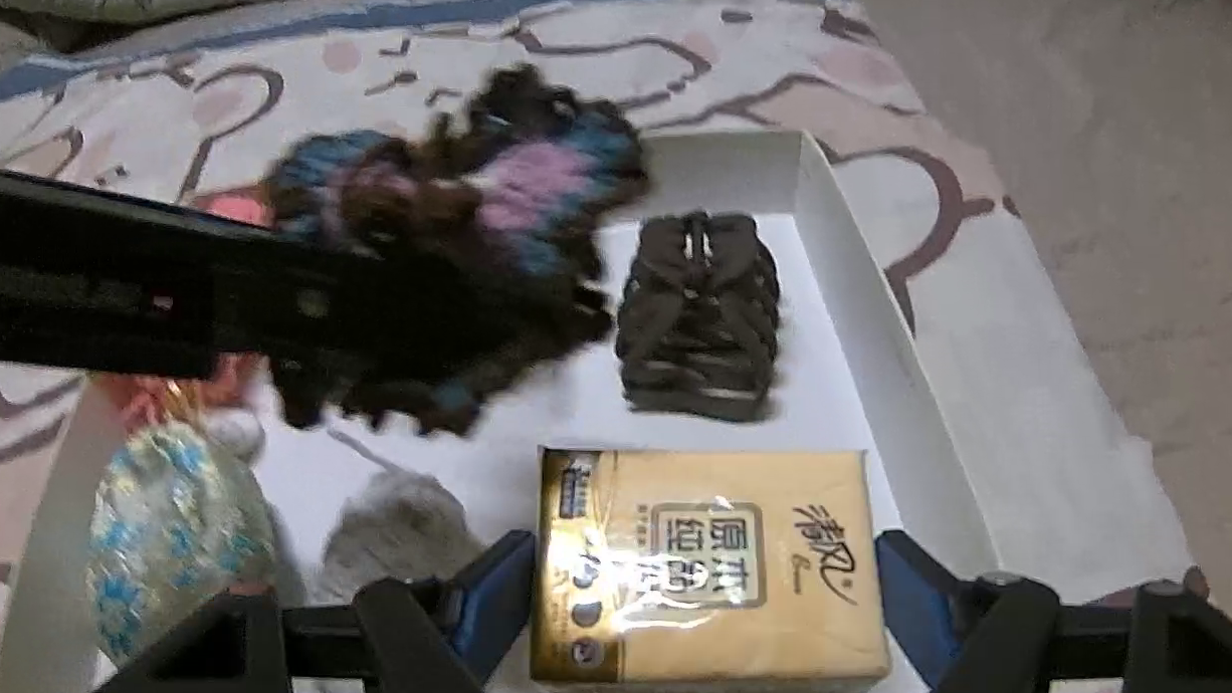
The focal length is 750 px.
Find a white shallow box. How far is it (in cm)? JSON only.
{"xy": [849, 389], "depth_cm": 29.8}
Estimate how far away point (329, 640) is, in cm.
8.1
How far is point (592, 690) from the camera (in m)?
0.12
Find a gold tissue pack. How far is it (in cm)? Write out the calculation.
Location: (687, 570)
Opposite edges: (538, 571), (876, 572)
Span in pixels = sqrt((876 - 538)^2 + (572 - 571)^2) = 338 px
Physical span: about 6.2 cm
Distance from the camera = focal length * physical span / span in pixels = 750 * 6.2 / 338 = 13.8 cm
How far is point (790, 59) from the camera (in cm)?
47.0
